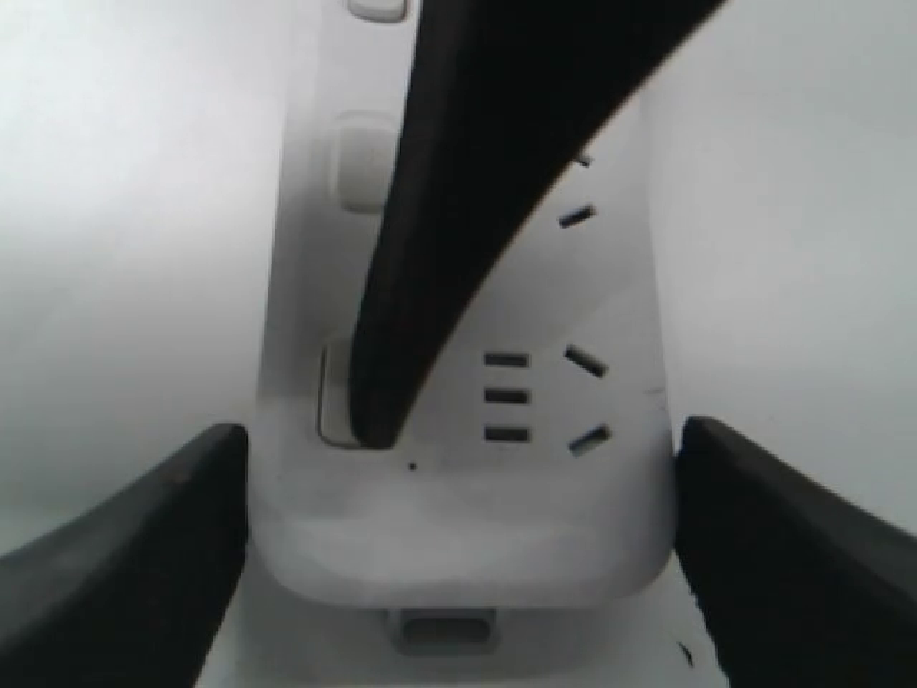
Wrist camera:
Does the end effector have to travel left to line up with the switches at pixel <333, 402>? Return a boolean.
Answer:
true
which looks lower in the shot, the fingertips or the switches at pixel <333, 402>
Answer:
the fingertips
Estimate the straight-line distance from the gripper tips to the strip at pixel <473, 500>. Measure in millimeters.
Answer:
around 8 mm
